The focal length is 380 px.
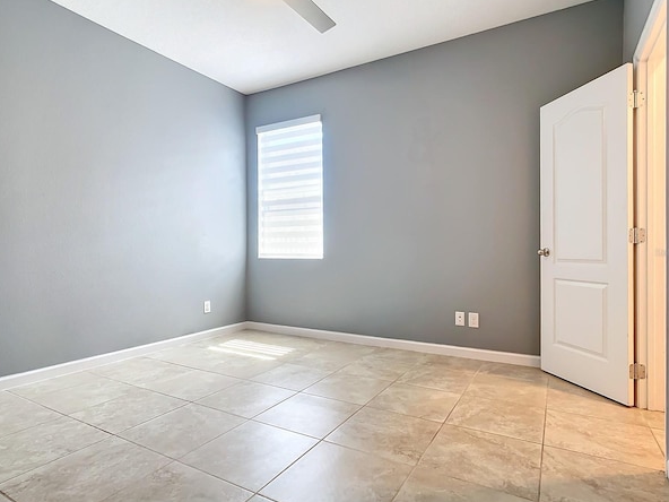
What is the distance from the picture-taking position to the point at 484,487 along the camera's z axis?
1.47 m

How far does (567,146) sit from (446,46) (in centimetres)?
143

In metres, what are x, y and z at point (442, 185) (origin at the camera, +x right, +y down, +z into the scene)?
(0.95, -0.57, 3.39)

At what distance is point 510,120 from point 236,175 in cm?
288

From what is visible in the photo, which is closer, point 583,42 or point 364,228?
point 583,42

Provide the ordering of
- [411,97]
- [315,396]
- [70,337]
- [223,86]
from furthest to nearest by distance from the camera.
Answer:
[223,86] → [411,97] → [70,337] → [315,396]

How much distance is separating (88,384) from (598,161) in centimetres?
370

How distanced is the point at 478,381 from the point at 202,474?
6.20ft

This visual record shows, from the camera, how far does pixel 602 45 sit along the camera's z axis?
9.17ft

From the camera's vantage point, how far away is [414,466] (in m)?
1.62

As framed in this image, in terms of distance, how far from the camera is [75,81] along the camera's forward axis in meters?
2.97

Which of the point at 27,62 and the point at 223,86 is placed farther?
the point at 223,86

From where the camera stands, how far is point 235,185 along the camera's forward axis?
442 centimetres

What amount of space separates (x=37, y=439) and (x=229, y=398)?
95cm

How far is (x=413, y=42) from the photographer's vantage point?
3366mm

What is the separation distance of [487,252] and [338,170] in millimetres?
1661

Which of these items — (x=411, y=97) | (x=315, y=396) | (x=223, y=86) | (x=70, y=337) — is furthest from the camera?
(x=223, y=86)

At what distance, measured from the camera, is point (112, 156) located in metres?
3.21

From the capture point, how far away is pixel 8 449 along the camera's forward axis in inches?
70.1

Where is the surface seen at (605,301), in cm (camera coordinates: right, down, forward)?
(169, 31, 240)

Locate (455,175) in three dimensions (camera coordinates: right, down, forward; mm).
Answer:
(1053, -652, 3327)

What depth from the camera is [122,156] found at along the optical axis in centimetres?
329

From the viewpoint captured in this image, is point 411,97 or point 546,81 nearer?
point 546,81
